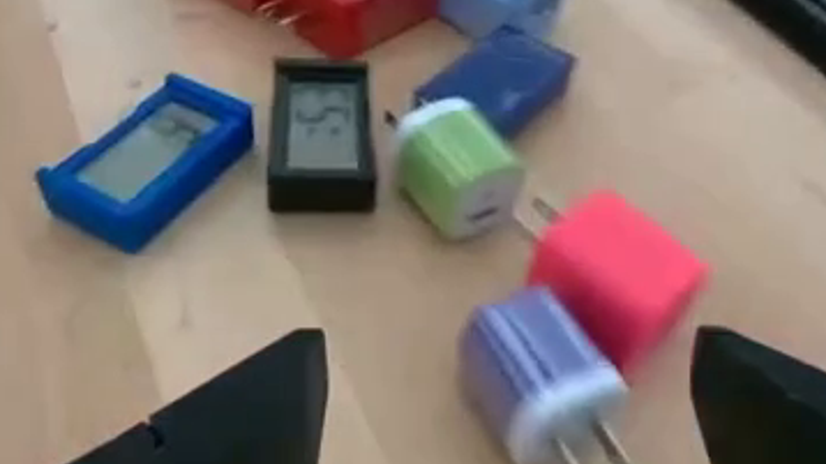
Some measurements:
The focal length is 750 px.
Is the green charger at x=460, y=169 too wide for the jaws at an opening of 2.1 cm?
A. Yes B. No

A.

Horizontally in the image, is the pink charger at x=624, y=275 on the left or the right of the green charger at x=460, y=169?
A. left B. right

B.

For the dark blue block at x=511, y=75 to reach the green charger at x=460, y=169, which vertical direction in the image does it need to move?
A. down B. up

A.

